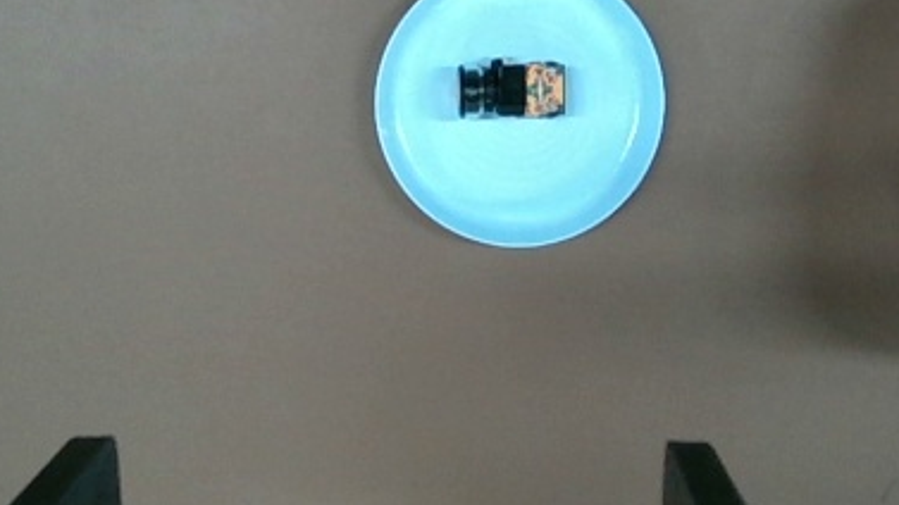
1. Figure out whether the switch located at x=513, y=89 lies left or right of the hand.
right
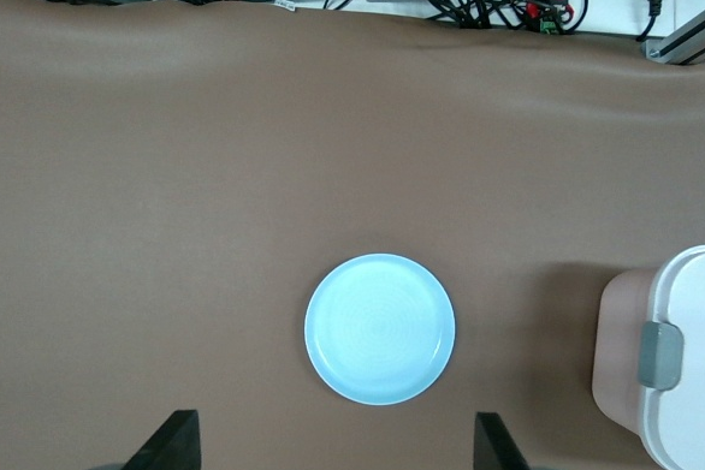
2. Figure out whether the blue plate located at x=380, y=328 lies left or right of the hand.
right
